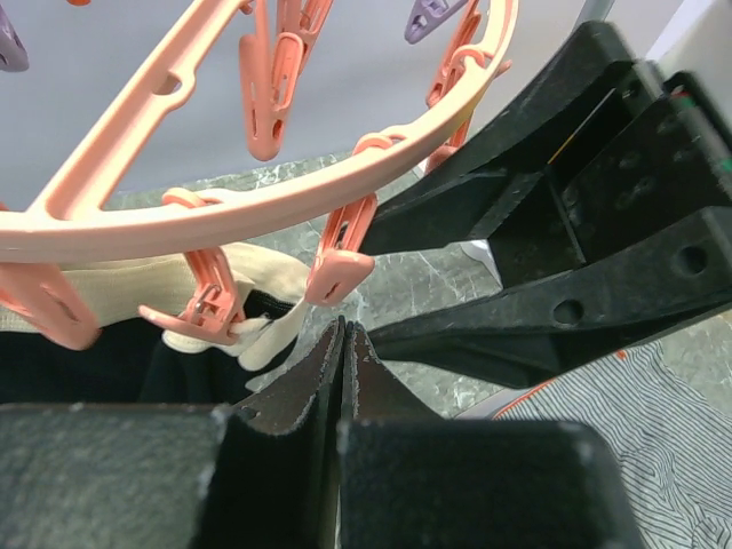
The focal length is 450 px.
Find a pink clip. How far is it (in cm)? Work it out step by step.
Position in the image: (268, 74)
Endpoints: (240, 75), (295, 88)
Size in pixels = sqrt((295 - 240)^2 + (88 - 75)^2) = 57 px
Real size ≈ 2.4 cm
Distance = focal length * real size / size in pixels = 450 * 2.4 / 57 = 18.9 cm
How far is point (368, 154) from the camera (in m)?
0.134
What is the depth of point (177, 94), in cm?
13.2
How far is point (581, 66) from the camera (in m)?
0.136
